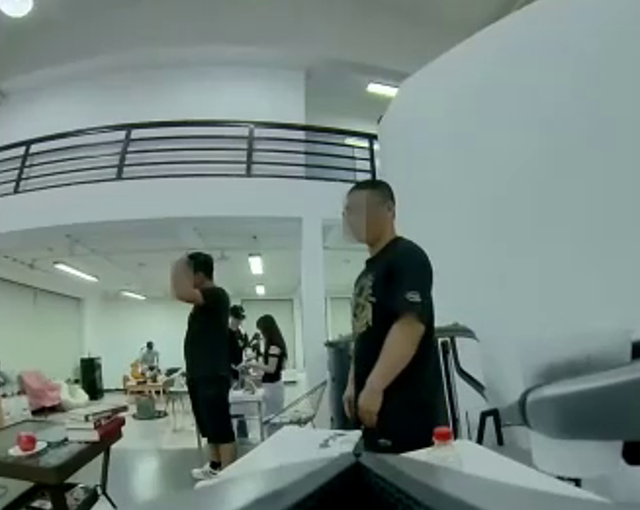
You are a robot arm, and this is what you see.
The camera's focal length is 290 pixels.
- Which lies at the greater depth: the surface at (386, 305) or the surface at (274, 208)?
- The surface at (274, 208).
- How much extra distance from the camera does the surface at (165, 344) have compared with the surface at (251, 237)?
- 165 centimetres.
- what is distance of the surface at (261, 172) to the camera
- 346 centimetres.
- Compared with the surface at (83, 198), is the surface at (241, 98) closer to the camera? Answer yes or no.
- No.
